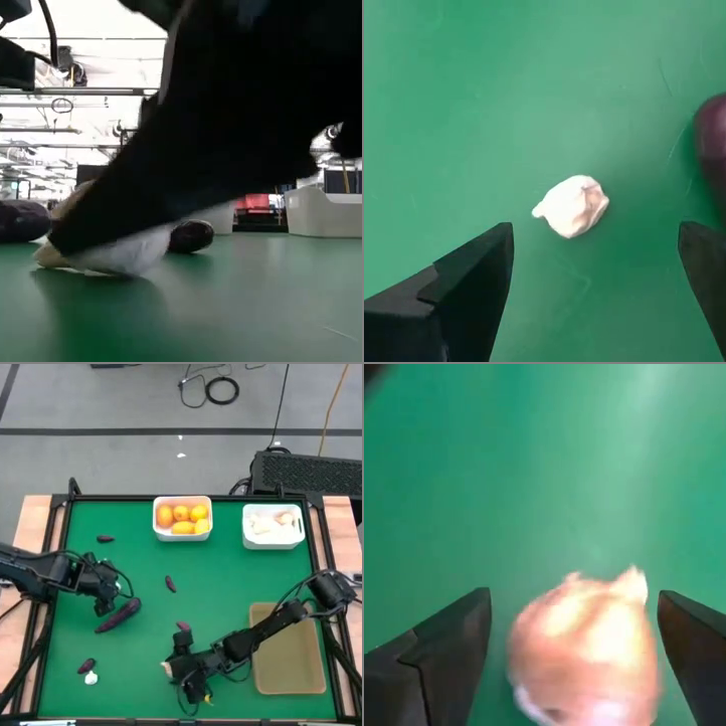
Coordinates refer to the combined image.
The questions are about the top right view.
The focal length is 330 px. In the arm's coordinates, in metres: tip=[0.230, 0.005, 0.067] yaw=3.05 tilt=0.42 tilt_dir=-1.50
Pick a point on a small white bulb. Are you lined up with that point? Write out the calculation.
Small white bulb: at (572, 206)
Where the gripper would land: (593, 228)
Gap right in the picture ≈ -0.010 m
Gap up in the picture ≈ 0.011 m
Picture right, in the arm's axes = (cos(yaw), sin(yaw)) = (cos(3.05), sin(3.05)) = (-0.996, 0.091)
Picture up, in the arm's axes = (-sin(yaw), cos(yaw)) = (-0.091, -0.996)
Move = gap right × picture right + gap up × picture up = -0.010 × (-0.996, 0.091) + 0.011 × (-0.091, -0.996) = (0.009, -0.012) m
New position = tip + move = (0.230, 0.005) + (0.009, -0.012) = (0.239, -0.007) m
Distance to move = √(0.009² + (-0.012)²) = 0.015 m
Lined up (within 0.02 m)? 0.015 < 0.02, so yes
